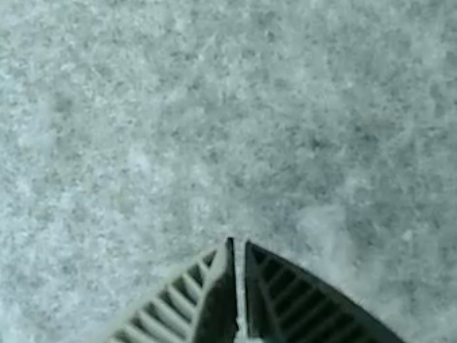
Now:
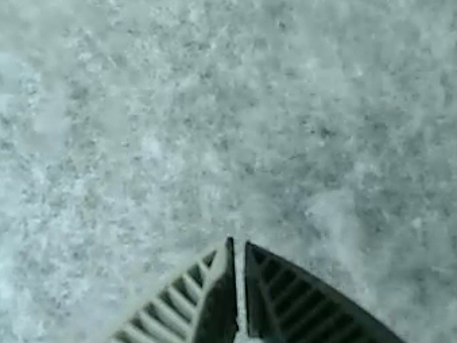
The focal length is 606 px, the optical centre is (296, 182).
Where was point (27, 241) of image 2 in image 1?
[15, 254]
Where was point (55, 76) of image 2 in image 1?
[38, 87]
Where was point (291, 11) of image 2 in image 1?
[280, 21]
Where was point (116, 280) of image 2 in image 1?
[107, 293]
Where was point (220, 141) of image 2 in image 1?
[209, 153]
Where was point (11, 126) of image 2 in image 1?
out of view
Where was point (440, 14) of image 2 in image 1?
[431, 24]
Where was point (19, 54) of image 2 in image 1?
out of view
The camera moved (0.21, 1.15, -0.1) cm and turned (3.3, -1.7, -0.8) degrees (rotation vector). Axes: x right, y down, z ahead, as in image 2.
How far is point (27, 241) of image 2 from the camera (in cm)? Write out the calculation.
Same point in image 1: (15, 254)
Lens distortion: small
Corrected for the turn = (15, 254) rotated by (-3.3, 1.7, 0.8) degrees = (33, 285)
Shift in y = 285 - 241 = 44 px
Pixels from centre = 285 - 182 = 103 px
Depth = (focal length * move down - pixels from centre * move ahead) / shift = (606 * 1.15 - 103 * (-0.1)) / 44 = (696.9 - (-10.3)) / 44 = 707.2 / 44 = 16.1 cm
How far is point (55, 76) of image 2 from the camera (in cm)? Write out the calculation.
Same point in image 1: (38, 87)
Lens distortion: small
Corrected for the turn = (38, 87) rotated by (-3.3, 1.7, 0.8) degrees = (62, 120)
Shift in y = 120 - 76 = 44 px
Pixels from centre = 120 - 182 = -62 px
Depth = (focal length * move down - pixels from centre * move ahead) / shift = (606 * 1.15 - (-62) * (-0.1)) / 44 = (696.9 - 6.2) / 44 = 690.7 / 44 = 15.7 cm
